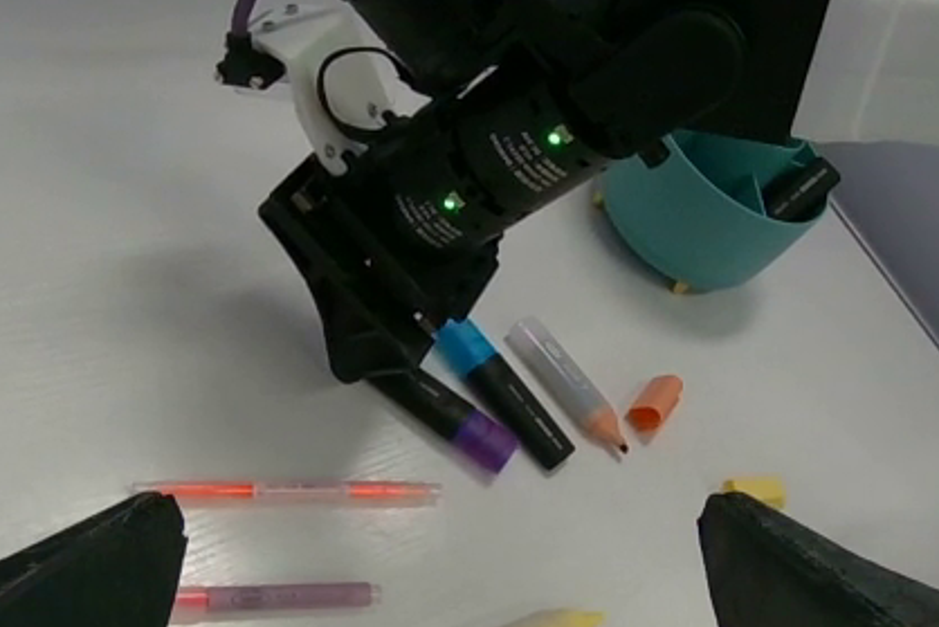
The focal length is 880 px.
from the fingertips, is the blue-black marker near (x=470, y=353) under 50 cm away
yes
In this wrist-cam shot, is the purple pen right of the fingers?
no
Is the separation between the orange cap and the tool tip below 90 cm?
yes
